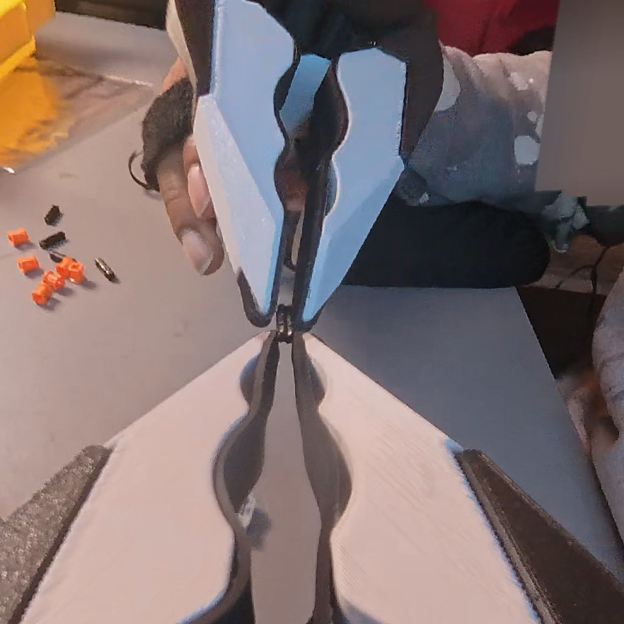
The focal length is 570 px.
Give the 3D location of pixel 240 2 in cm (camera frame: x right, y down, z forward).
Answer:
(-2.2, -9.1, 19.1)

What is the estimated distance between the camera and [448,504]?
0.271 ft

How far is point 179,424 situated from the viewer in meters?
0.10

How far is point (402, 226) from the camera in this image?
356mm

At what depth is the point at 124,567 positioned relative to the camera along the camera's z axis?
70mm

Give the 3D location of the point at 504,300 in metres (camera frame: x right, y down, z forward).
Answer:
(0.114, -0.002, 0.346)

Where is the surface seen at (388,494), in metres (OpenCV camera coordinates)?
(0.012, 0.029, 0.084)

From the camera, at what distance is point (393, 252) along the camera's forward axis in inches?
13.31

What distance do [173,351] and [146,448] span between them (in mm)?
177

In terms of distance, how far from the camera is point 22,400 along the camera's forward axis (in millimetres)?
228

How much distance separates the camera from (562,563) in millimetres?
73

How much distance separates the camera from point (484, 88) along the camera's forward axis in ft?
1.16

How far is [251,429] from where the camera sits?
10.0 centimetres
